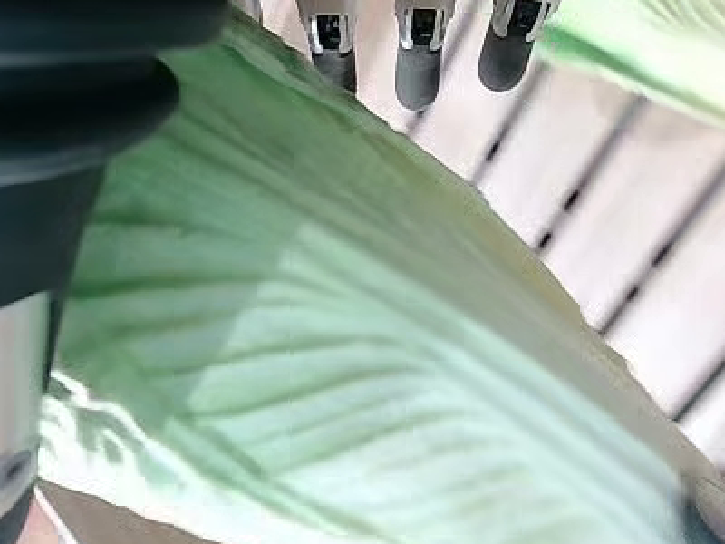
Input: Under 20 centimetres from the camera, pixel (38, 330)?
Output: yes
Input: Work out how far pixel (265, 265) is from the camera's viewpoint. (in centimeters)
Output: approximately 9.1 centimetres
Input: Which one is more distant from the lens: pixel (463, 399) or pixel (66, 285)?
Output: pixel (463, 399)
